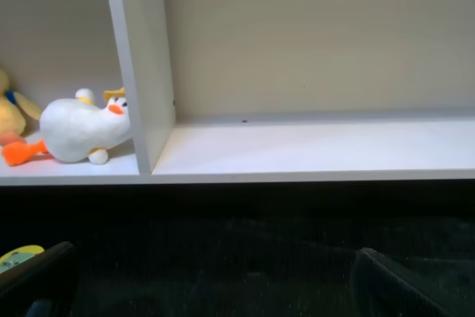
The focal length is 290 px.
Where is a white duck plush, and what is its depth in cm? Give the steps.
Pixel: (85, 129)
Edges: (65, 99), (66, 161)
Apparent size = √((66 − 65)² + (161 − 99)²) = 62 px
Actual size ≈ 7.3 cm
Depth = focal length × actual size / apparent size = 290 × 7.3 / 62 = 34.1 cm
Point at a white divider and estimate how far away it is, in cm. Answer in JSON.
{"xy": [138, 14], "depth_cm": 29.7}
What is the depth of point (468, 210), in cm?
33.9
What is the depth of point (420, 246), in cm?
30.5
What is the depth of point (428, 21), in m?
0.416
